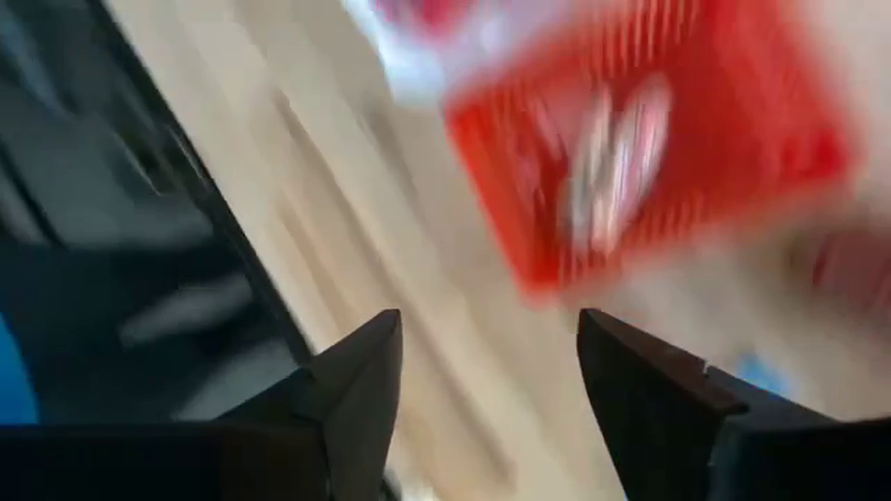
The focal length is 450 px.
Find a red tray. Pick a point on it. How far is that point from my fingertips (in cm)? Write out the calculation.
Where the fingertips would meet: pixel (498, 327), depth ≈ 10.9 cm
Red tray: pixel (759, 148), depth ≈ 22.6 cm
Ahead = object depth - fingertip depth = 22.6 - 10.9 = 11.7 cm
Right of the fingertips ≈ 14.4 cm
Down from the fingertips ≈ -7.1 cm
Total distance = √(ahead² + right² + down²) = √(11.7² + 14.4² + (-7.1)²) = 19.9 cm
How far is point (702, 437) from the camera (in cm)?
6.1
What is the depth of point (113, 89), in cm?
36.1
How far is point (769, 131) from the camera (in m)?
0.224
